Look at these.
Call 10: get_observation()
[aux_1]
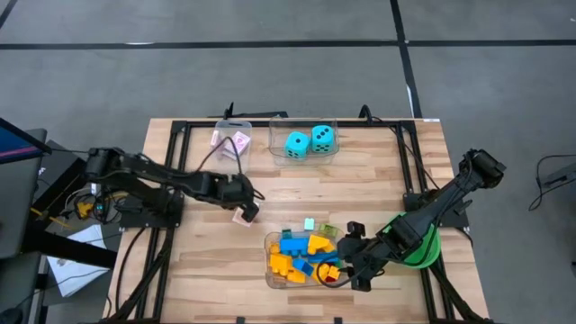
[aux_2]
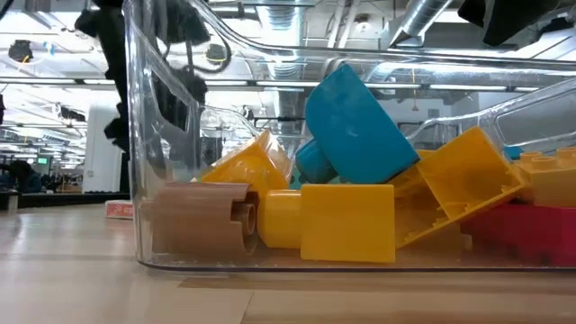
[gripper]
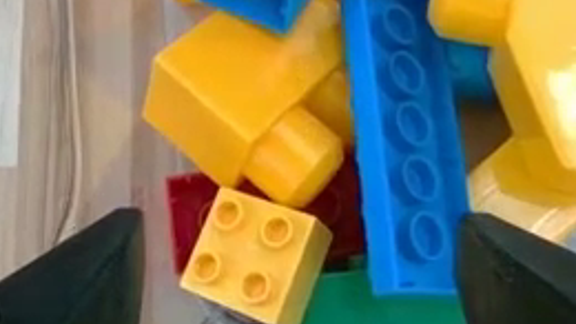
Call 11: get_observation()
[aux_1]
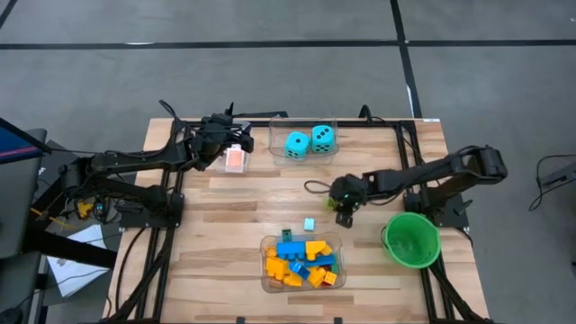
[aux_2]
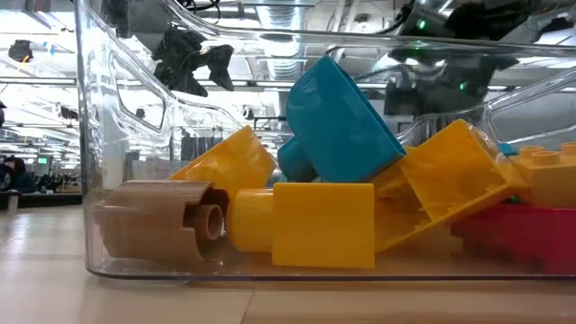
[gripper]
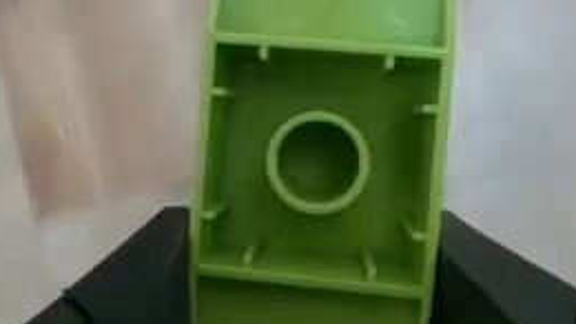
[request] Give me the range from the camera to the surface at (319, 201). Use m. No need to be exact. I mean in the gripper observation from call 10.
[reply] Roughly 0.23 m.
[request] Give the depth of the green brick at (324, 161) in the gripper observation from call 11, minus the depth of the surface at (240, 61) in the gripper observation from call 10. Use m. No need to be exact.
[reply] -0.12 m.
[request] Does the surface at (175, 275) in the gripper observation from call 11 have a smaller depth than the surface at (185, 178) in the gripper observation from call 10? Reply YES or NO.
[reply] YES.
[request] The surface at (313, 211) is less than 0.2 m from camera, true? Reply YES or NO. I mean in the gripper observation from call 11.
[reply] YES.
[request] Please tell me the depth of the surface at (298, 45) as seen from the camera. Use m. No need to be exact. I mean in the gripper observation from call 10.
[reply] Roughly 0.22 m.
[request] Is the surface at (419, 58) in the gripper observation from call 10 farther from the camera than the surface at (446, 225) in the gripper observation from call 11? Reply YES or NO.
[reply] YES.
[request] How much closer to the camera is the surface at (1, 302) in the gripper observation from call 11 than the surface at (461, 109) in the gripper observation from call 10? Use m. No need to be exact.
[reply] 0.10 m.
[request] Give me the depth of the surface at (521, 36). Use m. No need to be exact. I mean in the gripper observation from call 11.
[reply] Roughly 0.15 m.
